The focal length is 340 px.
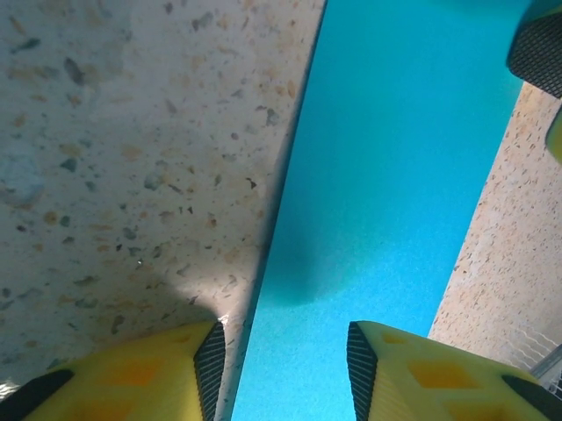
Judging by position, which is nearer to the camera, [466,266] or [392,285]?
[392,285]

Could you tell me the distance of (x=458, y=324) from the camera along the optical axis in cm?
20.1

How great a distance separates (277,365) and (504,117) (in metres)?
0.120

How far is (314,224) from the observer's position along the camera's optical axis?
9.5 cm

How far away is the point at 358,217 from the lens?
0.339 ft

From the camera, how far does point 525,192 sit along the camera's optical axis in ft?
0.555

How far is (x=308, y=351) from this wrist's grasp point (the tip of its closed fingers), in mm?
30

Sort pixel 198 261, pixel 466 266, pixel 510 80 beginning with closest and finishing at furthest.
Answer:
pixel 198 261 < pixel 510 80 < pixel 466 266

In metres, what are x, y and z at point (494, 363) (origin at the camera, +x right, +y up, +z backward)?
(0.041, -0.030, -0.065)

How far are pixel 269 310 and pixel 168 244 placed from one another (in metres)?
0.040

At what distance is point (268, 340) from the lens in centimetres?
10.5

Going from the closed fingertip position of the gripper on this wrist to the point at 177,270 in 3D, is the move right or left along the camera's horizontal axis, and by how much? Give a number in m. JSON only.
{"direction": "left", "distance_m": 0.025}

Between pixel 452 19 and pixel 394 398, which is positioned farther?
pixel 452 19

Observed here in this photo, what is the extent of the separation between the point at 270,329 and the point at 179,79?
0.245 feet

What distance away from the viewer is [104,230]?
6.5 cm

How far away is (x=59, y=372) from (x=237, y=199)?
0.156 ft

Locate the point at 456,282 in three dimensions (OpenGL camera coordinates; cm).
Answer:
(8.8, -3.7, -17.1)

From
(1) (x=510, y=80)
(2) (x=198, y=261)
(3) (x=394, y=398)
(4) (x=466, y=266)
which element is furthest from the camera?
(4) (x=466, y=266)

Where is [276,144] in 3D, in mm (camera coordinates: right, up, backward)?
(-1, 15, -77)

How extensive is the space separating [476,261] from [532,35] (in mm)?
108

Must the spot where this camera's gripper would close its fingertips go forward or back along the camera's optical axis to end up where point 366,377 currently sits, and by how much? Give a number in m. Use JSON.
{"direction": "back", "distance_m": 0.020}

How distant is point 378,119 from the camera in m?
0.091

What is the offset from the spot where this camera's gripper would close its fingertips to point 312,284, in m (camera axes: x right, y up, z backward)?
(0.008, 0.011, -0.012)

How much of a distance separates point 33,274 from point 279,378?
0.084m

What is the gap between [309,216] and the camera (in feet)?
0.304

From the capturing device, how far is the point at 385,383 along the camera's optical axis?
0.201 ft
